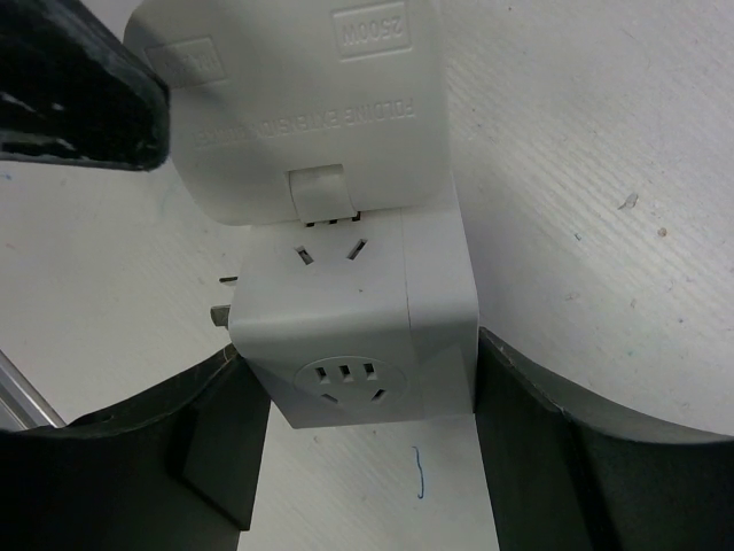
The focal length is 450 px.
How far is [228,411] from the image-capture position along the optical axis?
0.330 feet

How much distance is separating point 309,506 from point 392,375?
12.8 centimetres

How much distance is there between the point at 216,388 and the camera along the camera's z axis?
0.093 m

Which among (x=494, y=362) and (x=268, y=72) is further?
(x=494, y=362)

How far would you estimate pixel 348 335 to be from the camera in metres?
0.103

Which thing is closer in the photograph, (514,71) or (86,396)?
(514,71)

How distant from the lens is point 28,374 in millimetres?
248

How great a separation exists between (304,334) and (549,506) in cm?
6.0

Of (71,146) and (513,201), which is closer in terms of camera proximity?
(71,146)

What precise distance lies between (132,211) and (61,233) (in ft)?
0.156

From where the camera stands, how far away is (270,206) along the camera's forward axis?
0.370 feet

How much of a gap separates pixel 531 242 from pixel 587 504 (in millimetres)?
115

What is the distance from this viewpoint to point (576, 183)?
0.521 feet

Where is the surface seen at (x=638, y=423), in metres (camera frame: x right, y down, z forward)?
(0.041, 0.022, 0.071)

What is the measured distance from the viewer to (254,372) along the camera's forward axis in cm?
11.8

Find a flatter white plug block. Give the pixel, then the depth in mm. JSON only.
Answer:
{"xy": [311, 115], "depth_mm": 95}

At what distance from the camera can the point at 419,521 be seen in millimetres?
194

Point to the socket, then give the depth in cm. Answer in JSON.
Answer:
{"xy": [345, 311], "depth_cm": 10.2}

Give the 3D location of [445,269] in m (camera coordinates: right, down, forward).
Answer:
(0.016, -0.003, 0.104)
